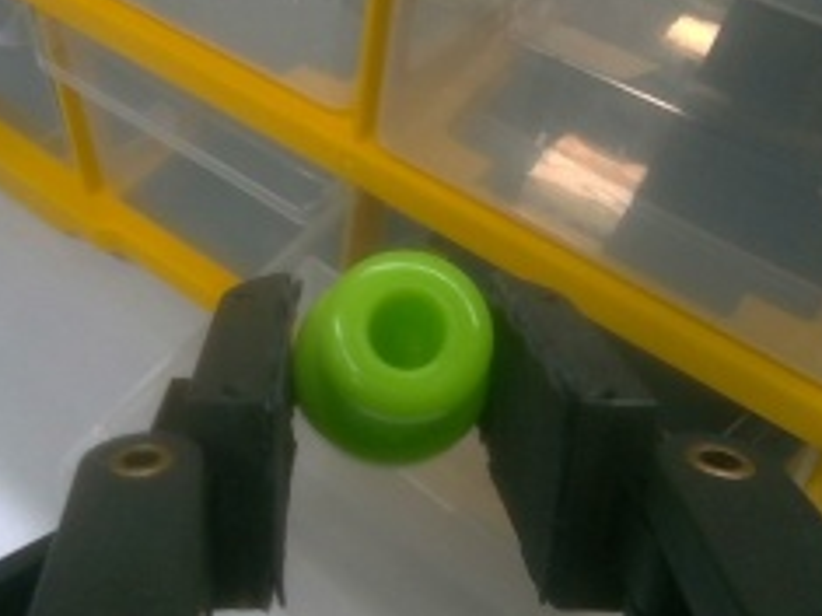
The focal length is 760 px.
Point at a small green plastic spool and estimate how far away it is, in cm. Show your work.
Position in the image: (390, 365)
Edges: (393, 253), (393, 463)
Size in the image = 463 - 253 = 210 px
Actual size ≈ 2.5 cm
Distance from the camera = focal length × actual size / size in the image = 760 × 2.5 / 210 = 9.0 cm
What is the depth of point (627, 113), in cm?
13.9
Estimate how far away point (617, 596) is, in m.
0.077
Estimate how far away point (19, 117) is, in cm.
30.9
